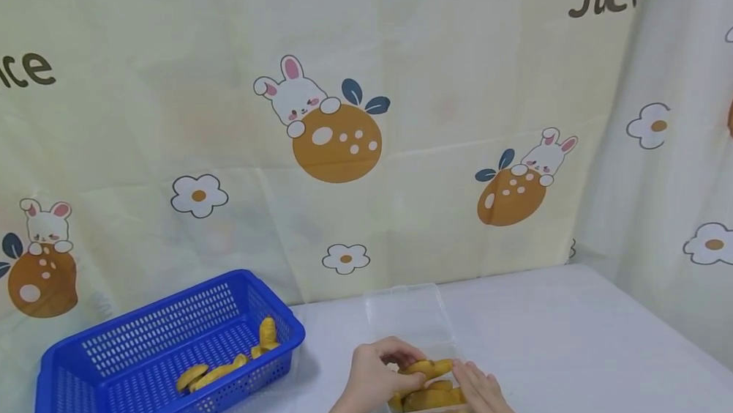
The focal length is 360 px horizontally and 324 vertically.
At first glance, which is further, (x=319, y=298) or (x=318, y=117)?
(x=319, y=298)

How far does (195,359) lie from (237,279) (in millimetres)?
174

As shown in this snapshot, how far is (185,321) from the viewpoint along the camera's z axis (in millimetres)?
651

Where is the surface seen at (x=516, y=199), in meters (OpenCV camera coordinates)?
(0.272, -0.013, 0.677)

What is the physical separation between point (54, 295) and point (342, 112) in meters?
0.558

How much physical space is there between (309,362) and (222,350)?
0.169 meters

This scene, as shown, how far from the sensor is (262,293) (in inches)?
24.35

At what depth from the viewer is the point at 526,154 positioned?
63.5cm

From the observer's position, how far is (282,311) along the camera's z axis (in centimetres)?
58.1

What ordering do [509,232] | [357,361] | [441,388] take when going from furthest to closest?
[509,232], [441,388], [357,361]

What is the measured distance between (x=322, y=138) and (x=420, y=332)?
40.4 cm

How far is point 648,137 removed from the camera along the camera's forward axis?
0.710 m

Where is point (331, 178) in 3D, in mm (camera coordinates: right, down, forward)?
(-57, -50, 577)

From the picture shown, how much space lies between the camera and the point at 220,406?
496 millimetres

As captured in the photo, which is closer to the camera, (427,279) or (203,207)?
(203,207)

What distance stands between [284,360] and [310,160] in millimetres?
348

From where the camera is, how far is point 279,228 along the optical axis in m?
0.627

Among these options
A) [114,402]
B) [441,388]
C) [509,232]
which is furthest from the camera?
[509,232]

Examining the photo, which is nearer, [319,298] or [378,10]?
[378,10]

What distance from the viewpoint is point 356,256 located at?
67.2cm

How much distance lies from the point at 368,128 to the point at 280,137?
0.429 feet

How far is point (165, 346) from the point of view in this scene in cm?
63.2

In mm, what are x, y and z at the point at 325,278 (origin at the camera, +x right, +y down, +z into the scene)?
(-84, 160, 711)
